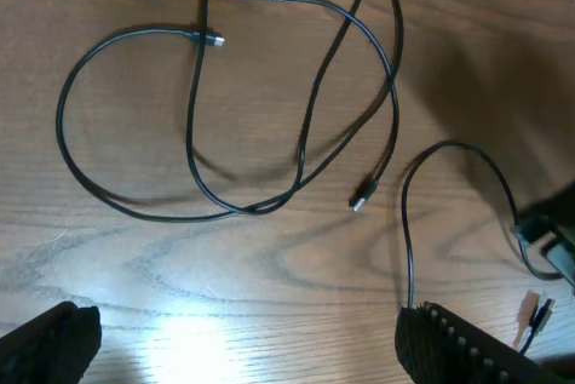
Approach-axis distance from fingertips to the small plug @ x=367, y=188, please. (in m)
approximately 0.266 m

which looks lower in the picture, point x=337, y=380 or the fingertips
point x=337, y=380

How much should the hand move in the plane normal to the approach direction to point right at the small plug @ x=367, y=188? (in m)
right: 0.111 m, down: 0.094 m

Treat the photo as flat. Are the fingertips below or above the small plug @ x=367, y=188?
below

